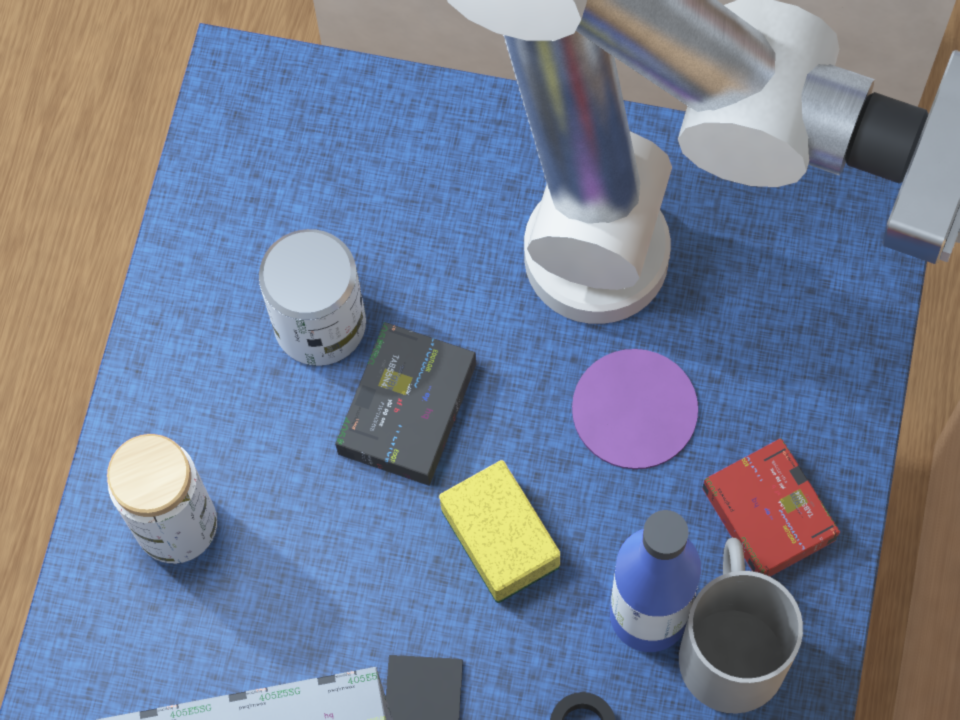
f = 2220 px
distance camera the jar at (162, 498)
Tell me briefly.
5.2 ft or so.
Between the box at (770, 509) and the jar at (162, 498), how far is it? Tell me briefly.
Looks like 1.5 ft.
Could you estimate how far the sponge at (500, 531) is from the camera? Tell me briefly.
Roughly 5.5 ft from the viewpoint.
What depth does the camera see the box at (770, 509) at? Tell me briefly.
5.6 ft from the camera.
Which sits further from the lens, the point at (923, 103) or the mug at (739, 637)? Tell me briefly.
The point at (923, 103) is more distant.
